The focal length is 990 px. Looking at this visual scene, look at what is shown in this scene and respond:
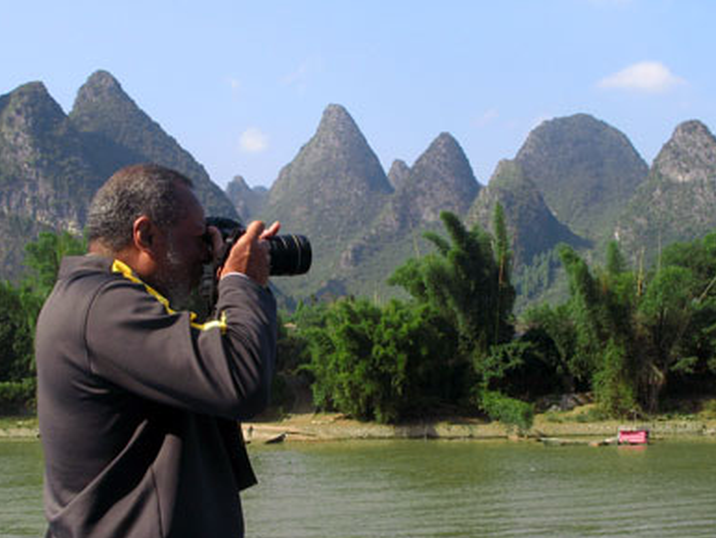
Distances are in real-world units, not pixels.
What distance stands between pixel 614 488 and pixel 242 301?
14.1 metres

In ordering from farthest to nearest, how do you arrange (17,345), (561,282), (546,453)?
(561,282) > (17,345) > (546,453)

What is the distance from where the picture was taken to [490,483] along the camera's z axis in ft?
50.9

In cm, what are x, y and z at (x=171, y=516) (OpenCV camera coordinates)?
(-22, 30, 116)

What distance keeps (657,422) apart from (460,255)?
6.99 metres

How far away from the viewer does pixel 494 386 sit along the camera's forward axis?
2680 cm

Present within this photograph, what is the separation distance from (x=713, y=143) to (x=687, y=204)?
4.67 meters

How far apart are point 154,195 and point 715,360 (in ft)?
85.6

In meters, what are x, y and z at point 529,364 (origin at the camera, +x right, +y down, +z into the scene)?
(4.68, 2.62, 27.15)

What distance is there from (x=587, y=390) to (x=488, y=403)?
3599 millimetres

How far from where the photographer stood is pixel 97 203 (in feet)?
4.35

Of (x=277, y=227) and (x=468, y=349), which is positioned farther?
(x=468, y=349)

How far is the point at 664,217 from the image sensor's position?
68200 millimetres

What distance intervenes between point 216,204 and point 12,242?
15.7 meters

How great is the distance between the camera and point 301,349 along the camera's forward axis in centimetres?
2966

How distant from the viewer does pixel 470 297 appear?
28.0 meters

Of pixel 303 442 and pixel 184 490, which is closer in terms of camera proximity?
pixel 184 490

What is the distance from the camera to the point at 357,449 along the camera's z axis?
73.1 feet

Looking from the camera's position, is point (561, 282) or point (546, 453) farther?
point (561, 282)

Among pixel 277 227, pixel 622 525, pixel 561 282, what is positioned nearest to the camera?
pixel 277 227

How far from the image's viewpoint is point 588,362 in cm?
2602

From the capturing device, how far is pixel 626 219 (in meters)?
71.1

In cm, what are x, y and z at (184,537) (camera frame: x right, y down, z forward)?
(-21, 32, 116)
